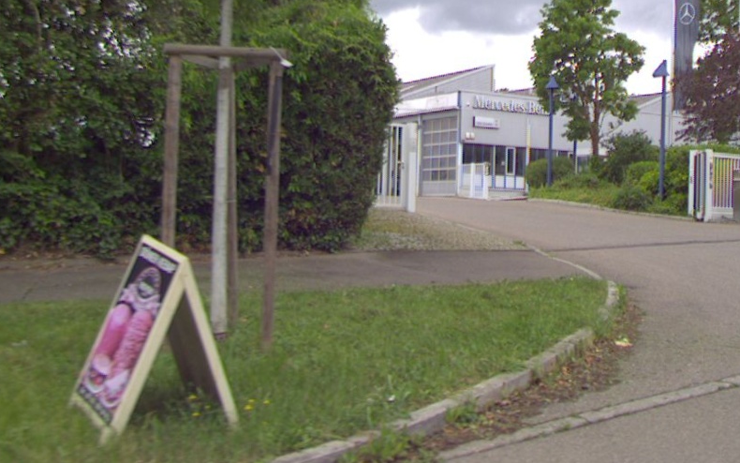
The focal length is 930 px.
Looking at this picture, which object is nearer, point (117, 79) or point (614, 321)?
point (614, 321)

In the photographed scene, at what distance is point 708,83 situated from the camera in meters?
28.6

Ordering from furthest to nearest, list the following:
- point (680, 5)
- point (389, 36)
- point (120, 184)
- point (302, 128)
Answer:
1. point (680, 5)
2. point (389, 36)
3. point (302, 128)
4. point (120, 184)

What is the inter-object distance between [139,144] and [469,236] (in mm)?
6463

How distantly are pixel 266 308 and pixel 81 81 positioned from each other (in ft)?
14.3

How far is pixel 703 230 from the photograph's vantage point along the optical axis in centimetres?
2035

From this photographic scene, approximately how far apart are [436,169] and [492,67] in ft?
28.7

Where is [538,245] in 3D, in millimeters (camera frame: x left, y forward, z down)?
(-2991, 16280, 218)

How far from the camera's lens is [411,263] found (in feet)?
39.1

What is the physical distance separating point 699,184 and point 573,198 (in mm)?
5242

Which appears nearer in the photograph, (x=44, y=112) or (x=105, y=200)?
(x=44, y=112)

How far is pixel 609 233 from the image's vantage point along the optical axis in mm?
18603

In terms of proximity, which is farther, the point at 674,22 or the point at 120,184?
the point at 674,22

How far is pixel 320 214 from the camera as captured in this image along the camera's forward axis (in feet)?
40.8

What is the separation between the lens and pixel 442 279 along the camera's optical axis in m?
10.5

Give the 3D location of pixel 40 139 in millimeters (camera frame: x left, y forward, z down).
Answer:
(3613, 10515, -995)

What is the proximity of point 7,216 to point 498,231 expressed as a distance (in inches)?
351

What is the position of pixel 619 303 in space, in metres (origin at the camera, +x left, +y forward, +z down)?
(-2.46, 9.01, 0.67)

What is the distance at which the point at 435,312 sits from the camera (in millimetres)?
7862

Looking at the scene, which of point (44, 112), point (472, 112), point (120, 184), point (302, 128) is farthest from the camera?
point (472, 112)

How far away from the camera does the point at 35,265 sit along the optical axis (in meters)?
10.4

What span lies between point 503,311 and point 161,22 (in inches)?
228

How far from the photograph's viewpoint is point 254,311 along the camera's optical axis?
7.37 metres
